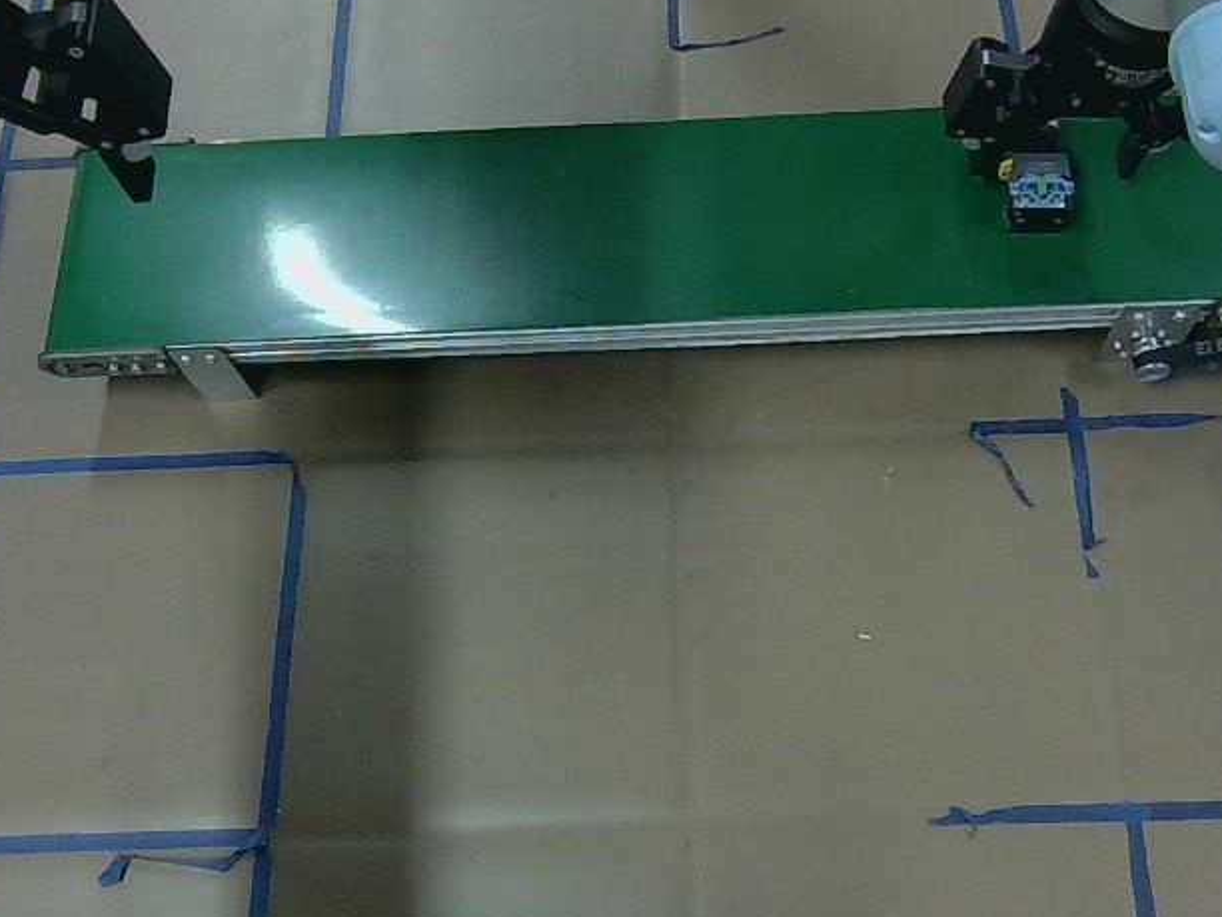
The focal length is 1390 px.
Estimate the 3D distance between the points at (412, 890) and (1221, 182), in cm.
64.3
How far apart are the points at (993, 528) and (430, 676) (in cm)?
35.3
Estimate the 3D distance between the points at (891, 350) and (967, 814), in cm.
29.6
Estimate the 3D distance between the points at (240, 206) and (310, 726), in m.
0.335
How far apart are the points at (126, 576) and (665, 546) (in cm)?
33.6
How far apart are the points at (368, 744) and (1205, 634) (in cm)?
49.5
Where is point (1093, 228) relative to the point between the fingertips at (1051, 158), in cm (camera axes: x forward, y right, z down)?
1.1, 2.9, 4.1
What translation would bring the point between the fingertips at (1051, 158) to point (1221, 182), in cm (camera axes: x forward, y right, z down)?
1.7, 11.0, 1.1
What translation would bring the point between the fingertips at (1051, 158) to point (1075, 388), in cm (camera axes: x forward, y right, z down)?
3.9, 2.6, 13.7
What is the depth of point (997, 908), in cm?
76.1
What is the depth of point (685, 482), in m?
0.872
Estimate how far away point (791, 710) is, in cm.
80.9
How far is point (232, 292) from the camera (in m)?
0.868
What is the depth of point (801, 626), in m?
0.828
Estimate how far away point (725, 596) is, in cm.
83.8
